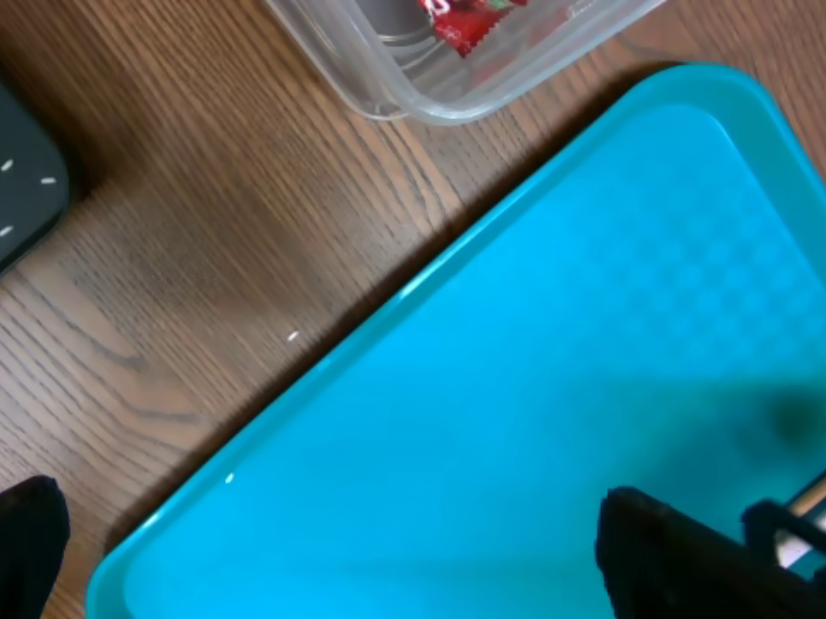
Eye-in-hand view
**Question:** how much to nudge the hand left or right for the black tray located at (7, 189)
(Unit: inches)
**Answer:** I'd say 5.4 inches to the left.

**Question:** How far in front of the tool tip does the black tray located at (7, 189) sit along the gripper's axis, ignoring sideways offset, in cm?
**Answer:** The black tray located at (7, 189): 16.0 centimeters.

